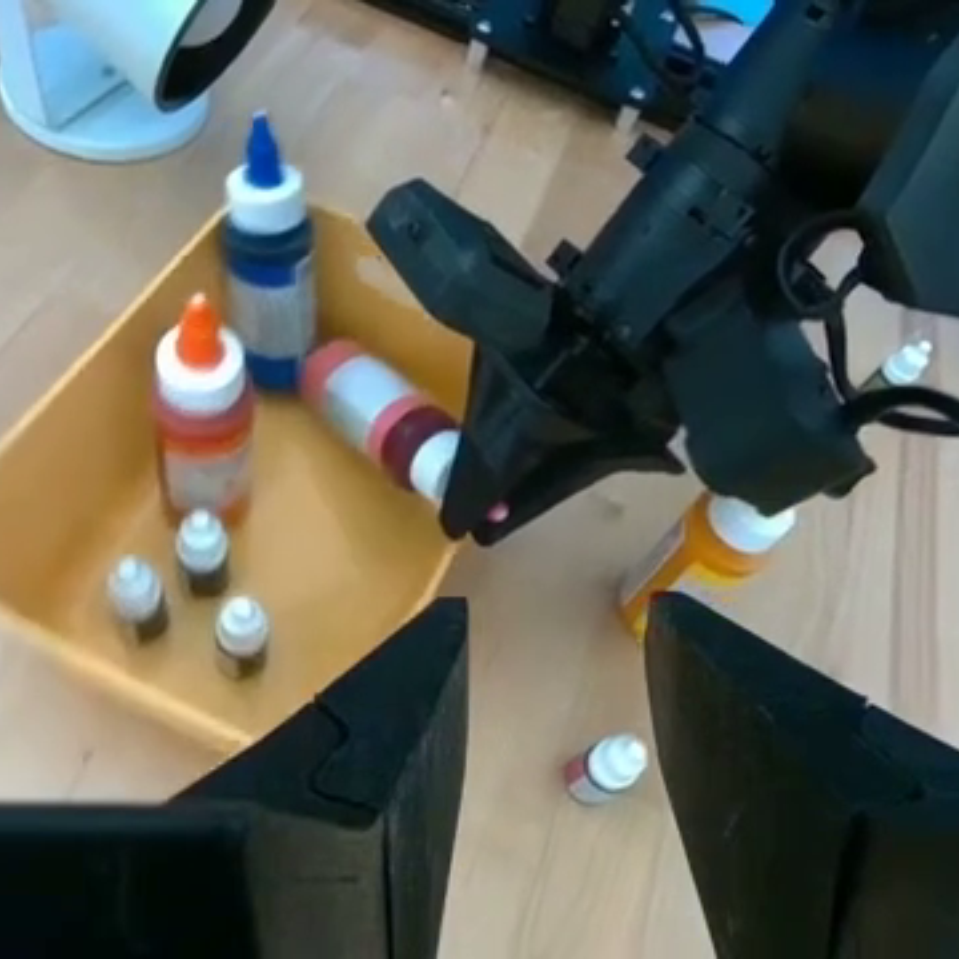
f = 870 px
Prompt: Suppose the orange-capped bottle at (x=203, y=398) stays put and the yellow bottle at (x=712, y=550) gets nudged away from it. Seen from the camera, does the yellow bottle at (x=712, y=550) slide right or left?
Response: right

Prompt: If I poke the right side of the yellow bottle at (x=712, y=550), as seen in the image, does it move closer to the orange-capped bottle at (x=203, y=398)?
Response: yes

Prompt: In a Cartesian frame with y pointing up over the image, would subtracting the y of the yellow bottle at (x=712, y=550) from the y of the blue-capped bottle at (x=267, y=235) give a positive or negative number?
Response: positive

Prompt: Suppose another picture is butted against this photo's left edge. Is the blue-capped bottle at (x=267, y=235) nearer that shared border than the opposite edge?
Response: yes

